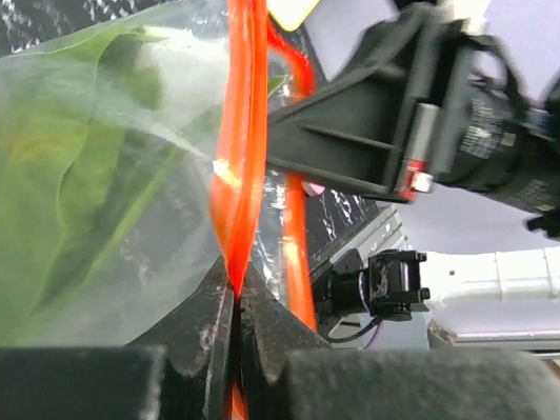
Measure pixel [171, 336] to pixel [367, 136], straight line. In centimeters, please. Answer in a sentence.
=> The distance from pixel [171, 336] to pixel [367, 136] is 18.2cm.
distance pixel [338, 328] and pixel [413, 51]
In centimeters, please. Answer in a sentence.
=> The distance separating pixel [338, 328] and pixel [413, 51] is roughly 49.9cm.
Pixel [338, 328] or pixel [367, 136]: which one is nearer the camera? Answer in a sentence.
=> Pixel [338, 328] and pixel [367, 136] differ in depth, and the closer of them is pixel [367, 136].
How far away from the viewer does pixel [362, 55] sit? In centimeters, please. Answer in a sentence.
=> Looking through the camera, pixel [362, 55] is about 25.9cm away.
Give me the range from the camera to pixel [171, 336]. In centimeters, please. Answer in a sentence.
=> The z-distance from the camera to pixel [171, 336] is 8.1cm.
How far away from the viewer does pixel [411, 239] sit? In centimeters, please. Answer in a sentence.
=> Pixel [411, 239] lies at roughly 91.0cm from the camera.
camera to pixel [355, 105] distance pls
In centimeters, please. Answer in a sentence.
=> Pixel [355, 105] lies at roughly 23.7cm from the camera.
